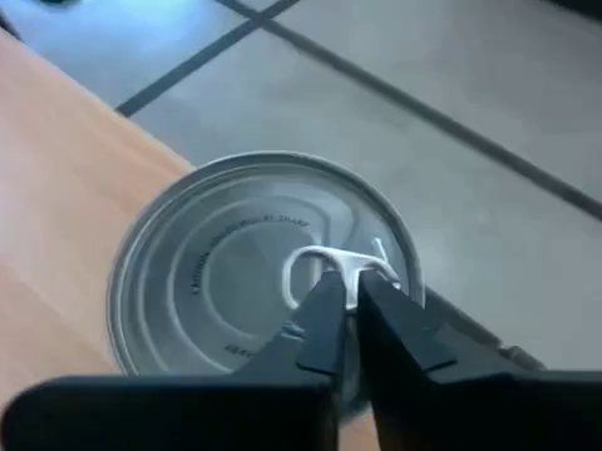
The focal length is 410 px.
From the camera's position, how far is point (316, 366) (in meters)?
0.061

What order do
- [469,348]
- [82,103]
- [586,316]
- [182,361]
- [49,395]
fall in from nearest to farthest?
[49,395] < [469,348] < [182,361] < [82,103] < [586,316]

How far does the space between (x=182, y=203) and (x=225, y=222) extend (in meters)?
0.015

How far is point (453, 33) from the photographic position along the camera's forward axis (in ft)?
5.877

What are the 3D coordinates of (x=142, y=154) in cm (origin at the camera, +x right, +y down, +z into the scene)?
(-8.3, -3.7, 22.0)

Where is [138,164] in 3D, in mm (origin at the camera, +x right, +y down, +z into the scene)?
(-84, -31, 216)

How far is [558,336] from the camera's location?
113.7 centimetres

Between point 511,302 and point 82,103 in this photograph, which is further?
point 511,302

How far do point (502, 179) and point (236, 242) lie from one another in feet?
4.853

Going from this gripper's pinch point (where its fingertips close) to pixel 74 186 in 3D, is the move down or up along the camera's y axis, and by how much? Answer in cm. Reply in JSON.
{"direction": "up", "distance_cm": 3.8}

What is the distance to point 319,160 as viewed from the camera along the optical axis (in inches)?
5.39

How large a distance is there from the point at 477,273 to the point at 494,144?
544 mm

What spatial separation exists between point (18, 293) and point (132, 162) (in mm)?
80

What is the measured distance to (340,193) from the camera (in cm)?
13.5

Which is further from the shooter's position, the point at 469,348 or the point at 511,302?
the point at 511,302

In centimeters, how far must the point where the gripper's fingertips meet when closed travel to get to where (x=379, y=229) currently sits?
2.9

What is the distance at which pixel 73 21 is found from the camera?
1.846 m

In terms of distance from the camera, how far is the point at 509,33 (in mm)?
1795

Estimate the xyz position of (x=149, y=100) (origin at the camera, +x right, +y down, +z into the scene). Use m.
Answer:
(-0.577, -0.478, 1.600)

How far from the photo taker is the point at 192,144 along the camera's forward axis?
1.481 meters

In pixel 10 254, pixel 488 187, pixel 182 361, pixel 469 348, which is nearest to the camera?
pixel 469 348

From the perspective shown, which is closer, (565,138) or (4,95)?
(4,95)

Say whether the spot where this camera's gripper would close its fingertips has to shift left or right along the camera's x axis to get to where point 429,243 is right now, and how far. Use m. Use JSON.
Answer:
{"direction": "right", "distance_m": 0.392}

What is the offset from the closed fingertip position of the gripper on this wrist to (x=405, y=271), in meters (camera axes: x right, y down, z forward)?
(0.016, -0.005, 0.016)

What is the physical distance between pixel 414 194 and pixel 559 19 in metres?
1.279

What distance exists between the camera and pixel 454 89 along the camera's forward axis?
1.622m

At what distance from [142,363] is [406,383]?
83mm
